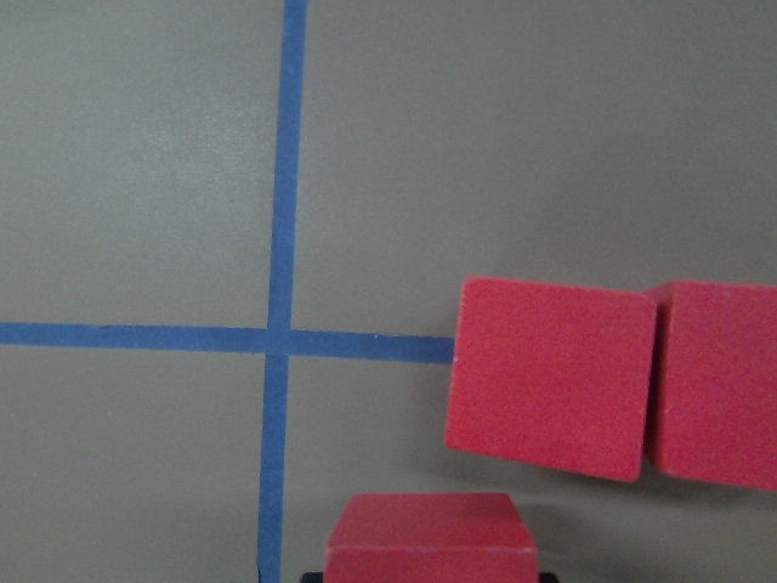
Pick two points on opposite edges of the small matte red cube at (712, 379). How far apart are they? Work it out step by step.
Actual span ≈ 4.9 cm
Opposite edges: (712, 283), (712, 481)
Span in the image = 481 - 283 = 198 px
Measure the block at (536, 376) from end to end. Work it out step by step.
Actual span ≈ 5.0 cm
Opposite edges: (453, 368), (647, 388)
Span in the image = √((647 - 453)² + (388 - 368)²) = 195 px
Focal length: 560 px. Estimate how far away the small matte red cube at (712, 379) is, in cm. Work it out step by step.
Distance from the camera = focal length × actual span / span in the image = 560 × 4.9 / 198 = 13.9 cm
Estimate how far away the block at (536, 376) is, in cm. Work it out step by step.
Distance from the camera = focal length × actual span / span in the image = 560 × 5.0 / 195 = 14.4 cm
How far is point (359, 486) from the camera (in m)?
0.21
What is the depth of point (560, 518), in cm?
19.5
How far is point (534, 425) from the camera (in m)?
0.15
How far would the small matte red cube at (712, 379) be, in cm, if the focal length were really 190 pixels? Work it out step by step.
Distance from the camera = focal length × actual span / span in the image = 190 × 4.9 / 198 = 4.7 cm
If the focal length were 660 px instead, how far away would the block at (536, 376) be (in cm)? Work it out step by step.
Distance from the camera = focal length × actual span / span in the image = 660 × 5.0 / 195 = 16.9 cm
